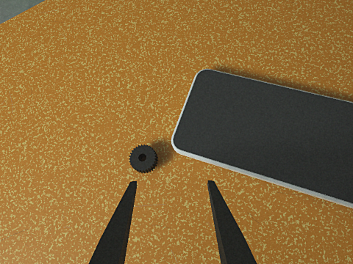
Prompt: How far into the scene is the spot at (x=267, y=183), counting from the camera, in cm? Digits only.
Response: 20.9

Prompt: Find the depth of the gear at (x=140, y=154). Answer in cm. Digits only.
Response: 22.2

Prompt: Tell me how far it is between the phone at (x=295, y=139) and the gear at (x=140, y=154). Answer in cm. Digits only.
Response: 11.7

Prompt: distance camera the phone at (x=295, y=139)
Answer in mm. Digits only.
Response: 209

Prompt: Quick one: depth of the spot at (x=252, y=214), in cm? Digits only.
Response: 20.3

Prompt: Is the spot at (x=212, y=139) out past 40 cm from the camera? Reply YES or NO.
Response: NO

